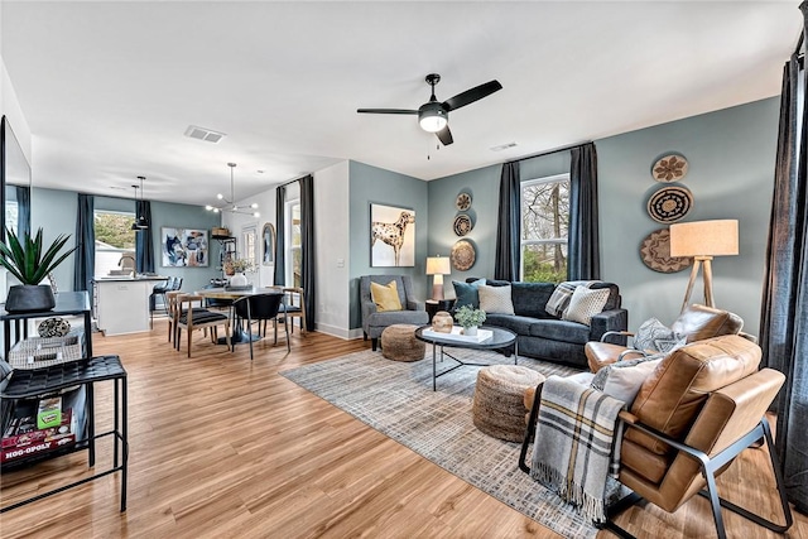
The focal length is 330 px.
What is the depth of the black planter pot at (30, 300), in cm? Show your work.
Opposite edges: (5, 301), (55, 299)
Actual size: about 24.9 cm
Size in the image = sqrt((55 - 5)^2 + (301 - 299)^2) = 50 px
Distance from the camera = focal length * actual size / size in the image = 330 * 24.9 / 50 = 164.3 cm
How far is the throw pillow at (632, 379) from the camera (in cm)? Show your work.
Opposite edges: (661, 354), (626, 404)
Actual size: about 27.5 cm
Size in the image = sqrt((661 - 626)^2 + (404 - 354)^2) = 61 px
Distance from the camera = focal length * actual size / size in the image = 330 * 27.5 / 61 = 148.8 cm
